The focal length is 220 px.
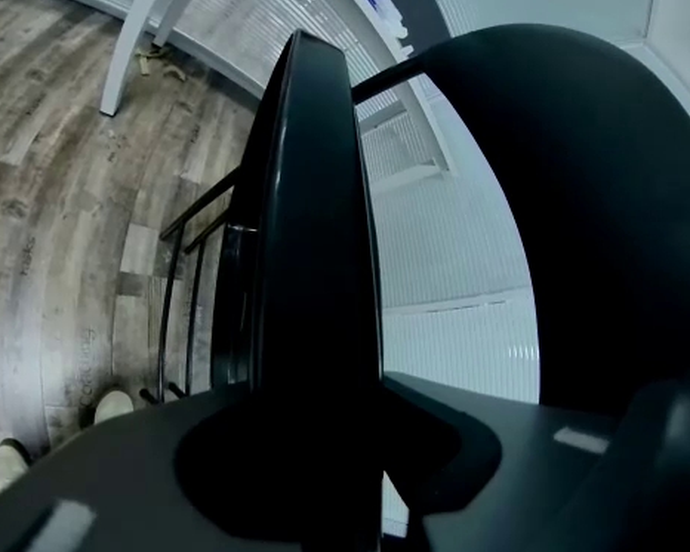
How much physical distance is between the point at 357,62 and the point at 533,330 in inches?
57.79

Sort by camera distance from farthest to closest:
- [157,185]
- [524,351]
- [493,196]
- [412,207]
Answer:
[412,207] > [493,196] > [524,351] > [157,185]

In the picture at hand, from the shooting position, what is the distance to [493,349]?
800mm

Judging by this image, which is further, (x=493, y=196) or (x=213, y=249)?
(x=493, y=196)

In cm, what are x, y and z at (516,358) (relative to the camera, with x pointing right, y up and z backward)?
(67.9, -33.2, -74.4)

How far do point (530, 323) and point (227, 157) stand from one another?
55.32 inches

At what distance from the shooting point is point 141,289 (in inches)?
19.59

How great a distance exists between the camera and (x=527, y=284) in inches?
29.85

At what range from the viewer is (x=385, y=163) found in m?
1.226

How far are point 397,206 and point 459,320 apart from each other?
645 millimetres

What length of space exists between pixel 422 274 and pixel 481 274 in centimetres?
26.3

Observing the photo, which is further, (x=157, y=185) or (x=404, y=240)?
(x=404, y=240)

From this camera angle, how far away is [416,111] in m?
0.602

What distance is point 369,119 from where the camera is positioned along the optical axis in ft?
3.971

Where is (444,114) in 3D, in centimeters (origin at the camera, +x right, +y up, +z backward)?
(57.4, 89.9, -102.8)

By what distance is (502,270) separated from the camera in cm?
82.2

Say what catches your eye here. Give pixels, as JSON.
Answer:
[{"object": "thin black panel", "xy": [313, 259]}]

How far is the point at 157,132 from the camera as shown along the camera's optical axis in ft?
1.802
